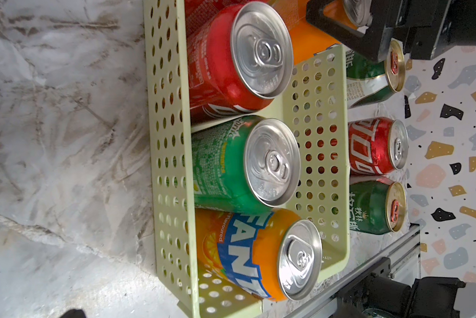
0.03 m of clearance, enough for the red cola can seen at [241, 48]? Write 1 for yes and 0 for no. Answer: 0
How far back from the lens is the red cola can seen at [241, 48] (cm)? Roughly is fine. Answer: 15 cm
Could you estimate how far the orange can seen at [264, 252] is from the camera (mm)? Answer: 173 mm
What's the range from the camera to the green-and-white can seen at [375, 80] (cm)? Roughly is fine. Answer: 28 cm
